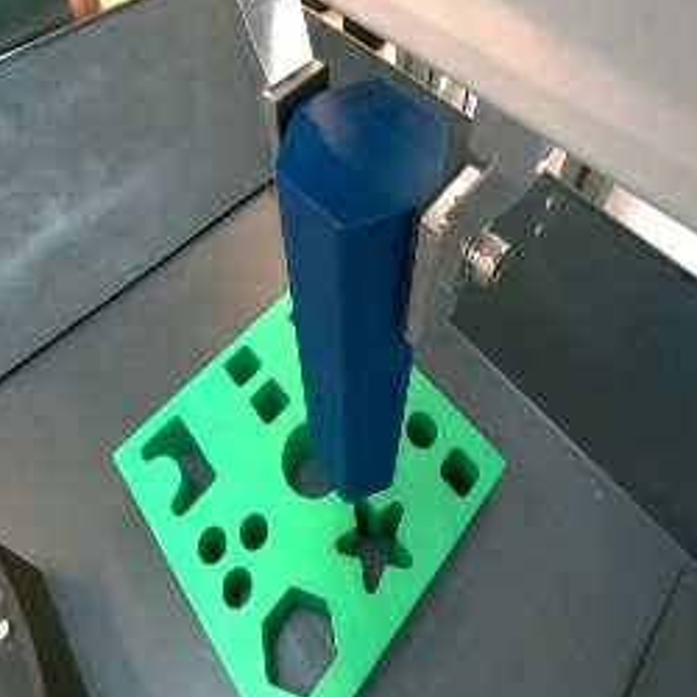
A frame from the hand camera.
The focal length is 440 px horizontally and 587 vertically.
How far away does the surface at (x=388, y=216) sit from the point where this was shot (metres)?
about 0.115 m

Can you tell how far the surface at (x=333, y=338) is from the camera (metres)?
about 0.144 m

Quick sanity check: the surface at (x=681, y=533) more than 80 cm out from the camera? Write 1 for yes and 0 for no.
0

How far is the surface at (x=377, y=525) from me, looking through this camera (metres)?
about 0.353 m

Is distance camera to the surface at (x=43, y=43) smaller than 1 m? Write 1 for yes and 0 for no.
1

